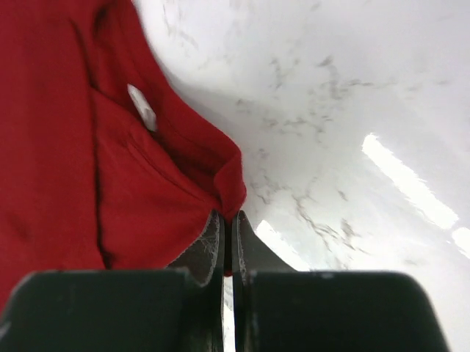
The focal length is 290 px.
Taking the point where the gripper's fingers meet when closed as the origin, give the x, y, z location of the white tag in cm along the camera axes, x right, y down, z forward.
(-5.7, -6.5, 4.0)
